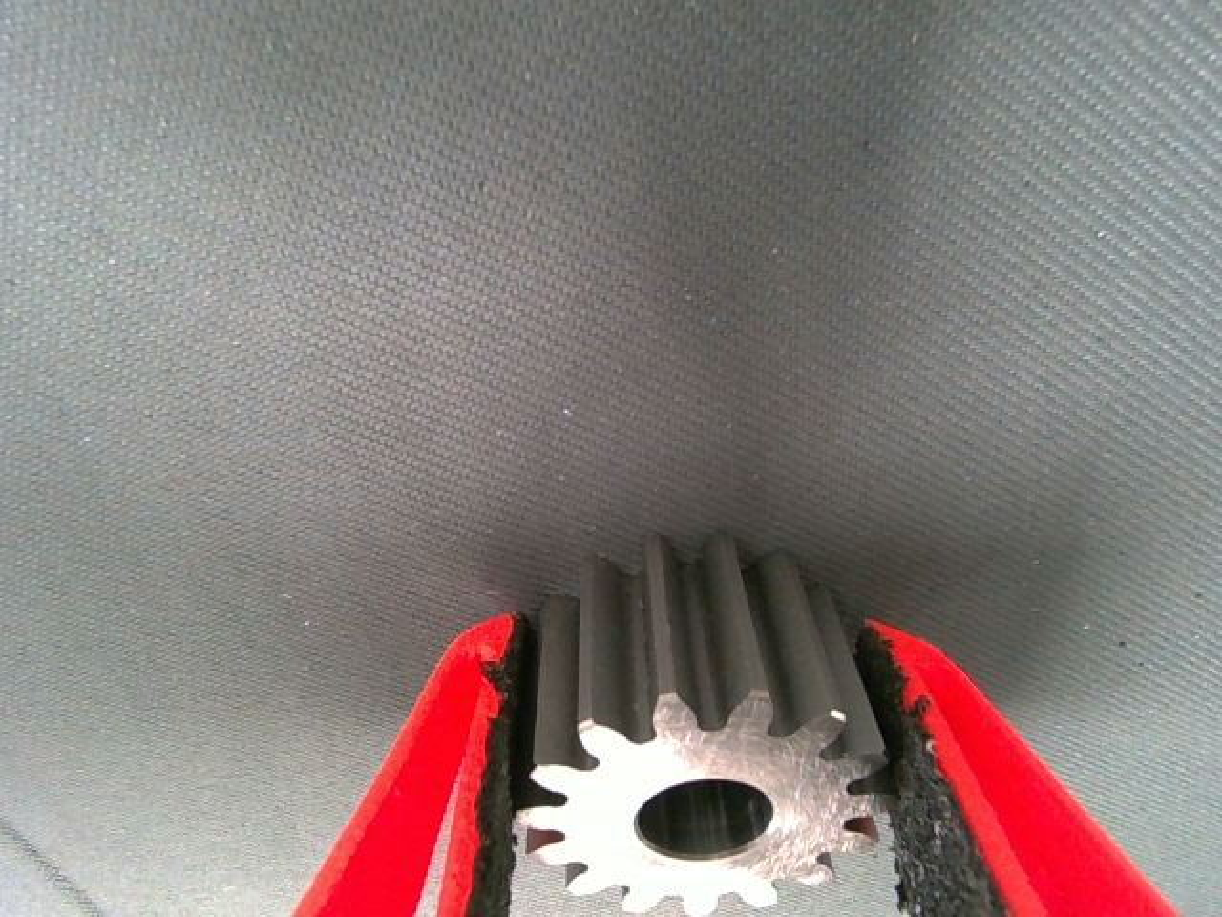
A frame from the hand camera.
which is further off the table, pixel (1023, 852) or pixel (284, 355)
pixel (1023, 852)

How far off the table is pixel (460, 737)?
approximately 1.0 inches

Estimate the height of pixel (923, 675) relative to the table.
approximately 0.7 inches

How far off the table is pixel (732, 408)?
approximately 0.0 inches

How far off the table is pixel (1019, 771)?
approximately 1.3 inches

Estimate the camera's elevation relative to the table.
approximately 2.8 inches

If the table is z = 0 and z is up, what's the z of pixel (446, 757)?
approximately 1.1 inches

